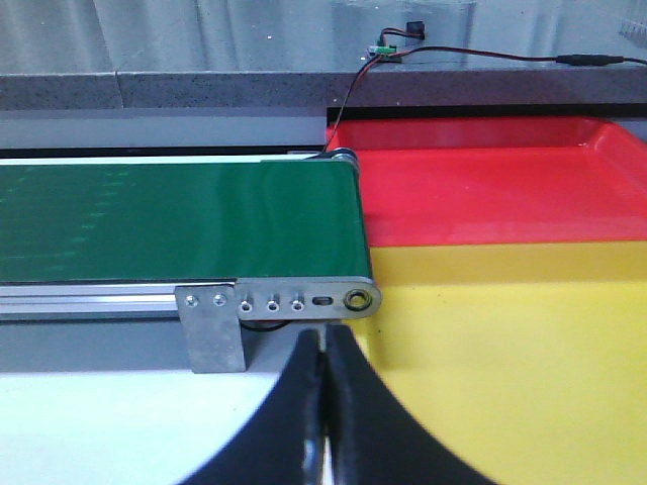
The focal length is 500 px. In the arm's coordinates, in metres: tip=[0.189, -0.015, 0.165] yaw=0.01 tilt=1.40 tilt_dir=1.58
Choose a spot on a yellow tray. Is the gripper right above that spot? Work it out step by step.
Yellow tray: pixel (511, 346)
Going straight down, the gripper lands: below the picture
Offset right in the picture ≈ 0.116 m
Offset up in the picture ≈ 0.158 m
Picture right, in the arm's axes = (cos(yaw), sin(yaw)) = (cos(0.01), sin(0.01)) = (1.000, 0.010)
Picture up, in the arm's axes = (-sin(yaw), cos(yaw)) = (-0.010, 1.000)
Move = offset right · picture right + offset up · picture up = 0.116 · (1.000, 0.010) + 0.158 · (-0.010, 1.000) = (0.114, 0.159) m
New position = tip + move = (0.189, -0.015) + (0.114, 0.159) = (0.303, 0.144) m
Distance to move = √(0.114² + 0.159²) = 0.196 m
Lined up (within 0.02 m)? 0.196 ≥ 0.02, so no
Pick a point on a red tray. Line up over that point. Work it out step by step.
Red tray: pixel (481, 181)
Going straight down, the gripper lands: below the picture
Offset right in the picture ≈ 0.158 m
Offset up in the picture ≈ 0.385 m
Picture right, in the arm's axes = (cos(yaw), sin(yaw)) = (cos(0.01), sin(0.01)) = (1.000, 0.010)
Picture up, in the arm's axes = (-sin(yaw), cos(yaw)) = (-0.010, 1.000)
Move = offset right · picture right + offset up · picture up = 0.158 · (1.000, 0.010) + 0.385 · (-0.010, 1.000) = (0.154, 0.387) m
New position = tip + move = (0.189, -0.015) + (0.154, 0.387) = (0.343, 0.372) m
Distance to move = √(0.154² + 0.387²) = 0.417 m
Lined up before moving (within 0.02 m)? 0.417 ≥ 0.02, so no
